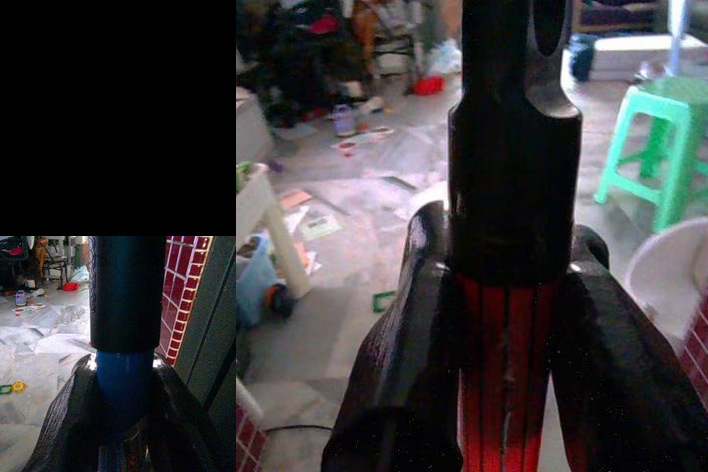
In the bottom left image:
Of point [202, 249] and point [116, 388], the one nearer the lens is point [116, 388].
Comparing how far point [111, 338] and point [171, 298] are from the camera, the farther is point [171, 298].
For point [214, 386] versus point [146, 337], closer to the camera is point [146, 337].
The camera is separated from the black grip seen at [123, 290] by 58 millimeters.
